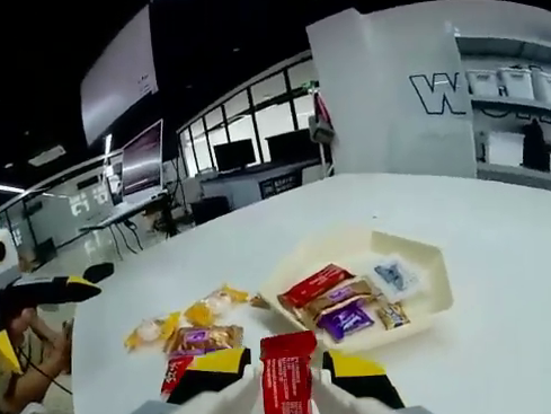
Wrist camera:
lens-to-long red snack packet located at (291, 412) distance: 91 millimetres
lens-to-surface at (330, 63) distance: 2427 millimetres
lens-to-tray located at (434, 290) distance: 192 millimetres
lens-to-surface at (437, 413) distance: 86 millimetres
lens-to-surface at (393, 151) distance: 1104 millimetres
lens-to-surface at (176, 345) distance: 204 millimetres
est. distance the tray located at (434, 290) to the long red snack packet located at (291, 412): 187 millimetres
